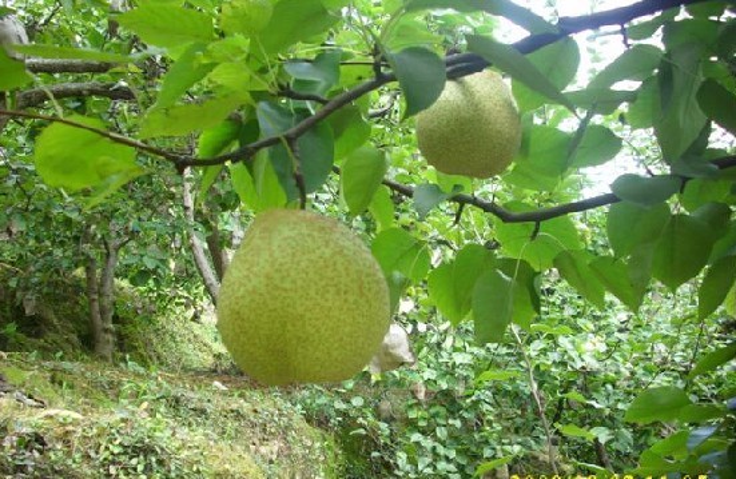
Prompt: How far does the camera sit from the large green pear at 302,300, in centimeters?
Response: 56.7

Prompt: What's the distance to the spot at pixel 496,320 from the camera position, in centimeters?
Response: 73.5

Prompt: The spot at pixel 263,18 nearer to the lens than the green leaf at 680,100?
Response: yep

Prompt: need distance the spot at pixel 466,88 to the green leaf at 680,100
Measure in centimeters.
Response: 14.0

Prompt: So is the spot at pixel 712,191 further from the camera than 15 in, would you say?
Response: yep

